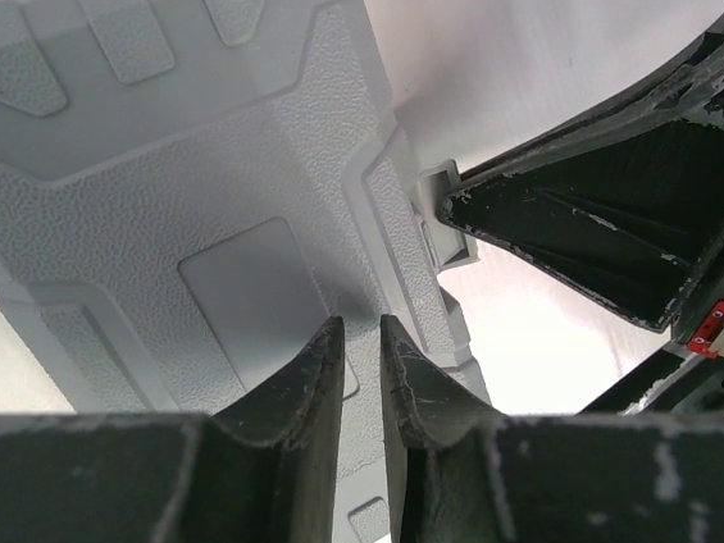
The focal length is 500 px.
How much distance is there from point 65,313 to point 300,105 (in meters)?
0.076

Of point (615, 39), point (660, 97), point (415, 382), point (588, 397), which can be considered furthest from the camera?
point (588, 397)

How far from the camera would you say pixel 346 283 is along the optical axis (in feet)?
0.474

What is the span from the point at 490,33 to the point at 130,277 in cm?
16.0

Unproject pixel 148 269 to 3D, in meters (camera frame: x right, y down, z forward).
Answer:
(-0.053, 0.000, 0.123)

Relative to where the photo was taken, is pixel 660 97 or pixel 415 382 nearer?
pixel 415 382

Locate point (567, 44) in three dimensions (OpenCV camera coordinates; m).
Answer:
(0.087, -0.097, 0.208)

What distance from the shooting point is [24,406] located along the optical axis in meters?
0.171

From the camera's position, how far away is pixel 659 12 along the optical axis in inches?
8.68

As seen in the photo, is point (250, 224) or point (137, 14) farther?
point (250, 224)

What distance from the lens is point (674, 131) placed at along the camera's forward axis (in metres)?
0.123

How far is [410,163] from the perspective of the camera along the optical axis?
0.476ft

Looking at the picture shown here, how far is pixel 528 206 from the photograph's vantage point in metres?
0.156

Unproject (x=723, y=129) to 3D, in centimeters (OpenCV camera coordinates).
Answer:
(8.6, -3.4, 11.6)

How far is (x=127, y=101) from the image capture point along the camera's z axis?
0.362 feet

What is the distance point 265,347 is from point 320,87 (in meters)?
0.072

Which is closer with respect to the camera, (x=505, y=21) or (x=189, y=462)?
(x=189, y=462)

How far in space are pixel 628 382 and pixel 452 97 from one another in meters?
0.204

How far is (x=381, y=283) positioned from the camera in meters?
0.148

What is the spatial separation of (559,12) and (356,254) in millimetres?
144

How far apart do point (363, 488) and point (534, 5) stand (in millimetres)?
195

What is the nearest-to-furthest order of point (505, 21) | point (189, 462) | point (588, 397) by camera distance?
point (189, 462), point (505, 21), point (588, 397)

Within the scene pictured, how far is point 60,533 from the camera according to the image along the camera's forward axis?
0.030 m
